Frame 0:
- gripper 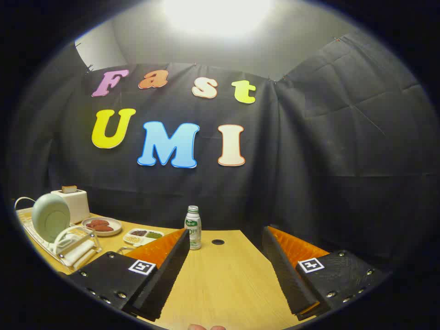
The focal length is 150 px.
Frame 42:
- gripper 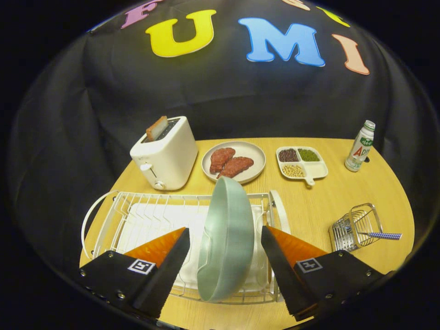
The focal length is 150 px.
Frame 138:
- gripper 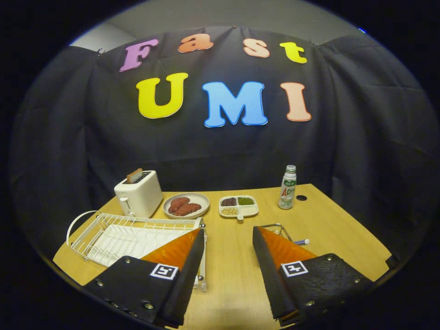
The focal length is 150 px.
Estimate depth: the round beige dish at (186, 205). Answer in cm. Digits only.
59.8

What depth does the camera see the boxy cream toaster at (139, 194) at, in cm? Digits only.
48.4

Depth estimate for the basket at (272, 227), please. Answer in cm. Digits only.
43.6

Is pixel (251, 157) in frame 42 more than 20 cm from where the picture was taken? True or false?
True.

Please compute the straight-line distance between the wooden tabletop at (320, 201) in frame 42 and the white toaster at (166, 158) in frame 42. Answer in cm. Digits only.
40.8

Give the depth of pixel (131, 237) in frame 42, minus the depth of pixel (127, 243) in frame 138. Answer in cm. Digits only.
-4.9

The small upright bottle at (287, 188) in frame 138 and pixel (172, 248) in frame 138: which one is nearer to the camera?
pixel (172, 248) in frame 138

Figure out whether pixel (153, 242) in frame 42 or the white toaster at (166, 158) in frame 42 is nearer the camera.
pixel (153, 242) in frame 42

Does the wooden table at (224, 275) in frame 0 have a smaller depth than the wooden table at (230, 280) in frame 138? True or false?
False.

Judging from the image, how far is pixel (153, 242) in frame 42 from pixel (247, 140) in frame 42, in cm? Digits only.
56.0

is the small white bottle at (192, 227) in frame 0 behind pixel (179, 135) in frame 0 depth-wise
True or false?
False.

